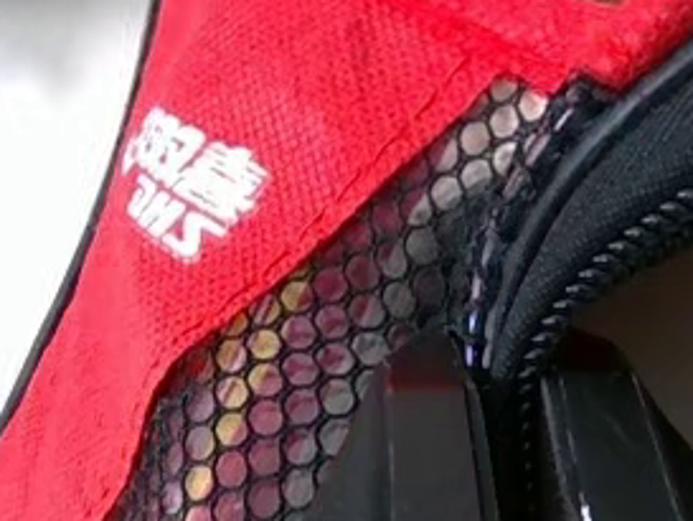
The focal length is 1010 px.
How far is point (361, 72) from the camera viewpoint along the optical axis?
10.9 centimetres

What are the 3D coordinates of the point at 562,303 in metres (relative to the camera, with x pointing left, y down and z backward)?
(-0.017, 0.003, -0.078)

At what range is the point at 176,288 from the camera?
12.0cm

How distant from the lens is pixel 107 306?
133 mm

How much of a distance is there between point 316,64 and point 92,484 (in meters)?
0.061

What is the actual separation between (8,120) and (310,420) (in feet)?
0.680

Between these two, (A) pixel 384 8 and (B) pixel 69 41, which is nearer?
(A) pixel 384 8

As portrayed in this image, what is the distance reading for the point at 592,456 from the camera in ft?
0.230

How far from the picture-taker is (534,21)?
0.306 ft

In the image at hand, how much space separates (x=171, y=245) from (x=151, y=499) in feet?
0.099

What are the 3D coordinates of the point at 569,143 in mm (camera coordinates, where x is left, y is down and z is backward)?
(-18, -9, -81)

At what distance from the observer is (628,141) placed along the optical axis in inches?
2.99

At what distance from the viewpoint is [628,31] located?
0.080 m

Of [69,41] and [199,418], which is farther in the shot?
[69,41]

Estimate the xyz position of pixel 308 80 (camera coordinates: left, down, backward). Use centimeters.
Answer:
(0.4, -2.0, -11.3)

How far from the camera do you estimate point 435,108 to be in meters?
0.101

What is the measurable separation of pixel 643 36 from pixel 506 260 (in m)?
0.021

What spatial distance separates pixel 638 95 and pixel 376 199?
3.5cm

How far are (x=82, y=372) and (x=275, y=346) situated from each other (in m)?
0.041

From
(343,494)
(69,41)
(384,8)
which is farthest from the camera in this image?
(69,41)

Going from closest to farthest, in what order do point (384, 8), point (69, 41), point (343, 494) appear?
point (343, 494) → point (384, 8) → point (69, 41)

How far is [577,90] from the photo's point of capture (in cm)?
8.3

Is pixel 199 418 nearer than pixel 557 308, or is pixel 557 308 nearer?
pixel 557 308
